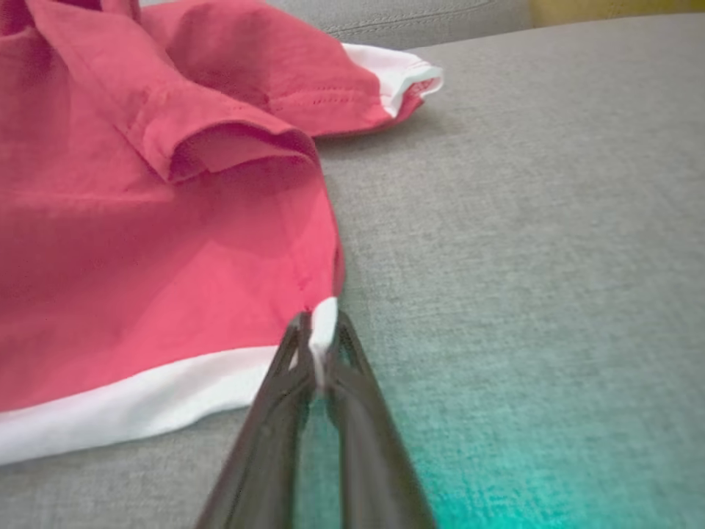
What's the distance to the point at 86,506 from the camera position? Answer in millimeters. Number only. 78
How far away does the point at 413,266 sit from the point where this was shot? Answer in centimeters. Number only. 11.9
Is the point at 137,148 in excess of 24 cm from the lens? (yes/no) no
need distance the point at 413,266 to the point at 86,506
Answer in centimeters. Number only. 11.3
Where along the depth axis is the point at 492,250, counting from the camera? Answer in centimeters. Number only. 12.2
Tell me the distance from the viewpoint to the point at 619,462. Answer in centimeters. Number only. 8.4
